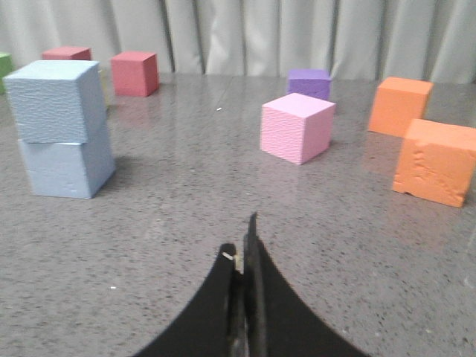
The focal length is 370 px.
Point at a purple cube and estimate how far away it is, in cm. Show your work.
Position in the image: (308, 82)
Endpoints: (288, 82), (330, 85)
Size in the image = √((330 - 288)² + (85 - 82)²) = 42 px
Real size ≈ 5.9 cm
Distance from the camera = focal length × real size / size in the image = 370 × 5.9 / 42 = 52.0 cm
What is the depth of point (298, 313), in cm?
7.5
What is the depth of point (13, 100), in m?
0.316
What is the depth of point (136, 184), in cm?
38.7
